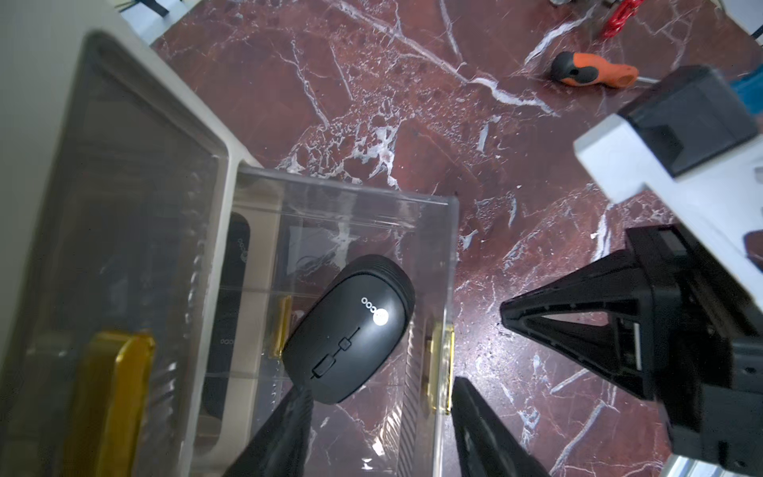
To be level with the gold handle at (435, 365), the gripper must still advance 3.5 centimeters.
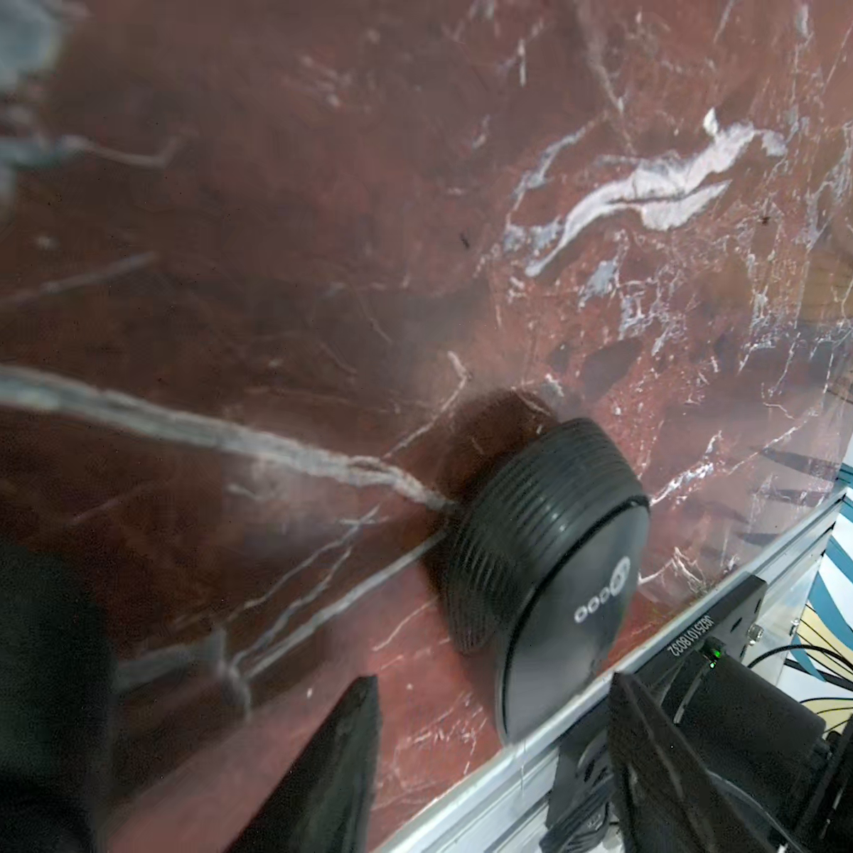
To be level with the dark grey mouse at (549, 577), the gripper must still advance 1.3 centimeters.
